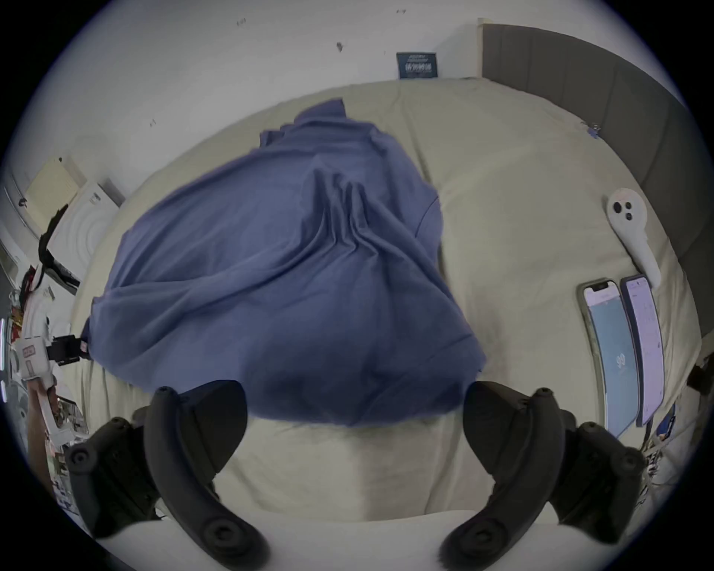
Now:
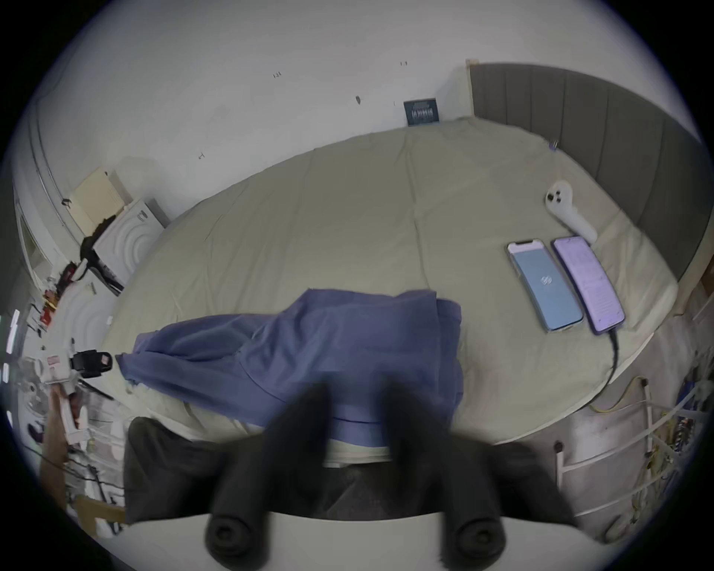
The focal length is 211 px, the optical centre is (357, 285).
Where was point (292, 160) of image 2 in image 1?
[252, 117]
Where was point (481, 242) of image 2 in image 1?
[546, 278]
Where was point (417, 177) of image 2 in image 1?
[423, 134]
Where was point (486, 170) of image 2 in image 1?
[524, 141]
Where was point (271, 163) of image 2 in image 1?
[229, 123]
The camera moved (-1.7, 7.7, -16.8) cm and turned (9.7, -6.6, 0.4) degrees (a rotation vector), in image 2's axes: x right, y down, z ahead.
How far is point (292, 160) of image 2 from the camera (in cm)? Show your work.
Same point in image 1: (252, 117)
Lens distortion: too large to triangulate
Depth: about 87.7 cm
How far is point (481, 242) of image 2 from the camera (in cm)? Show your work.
Same point in image 1: (546, 278)
Lens distortion: too large to triangulate
Depth: about 27.5 cm
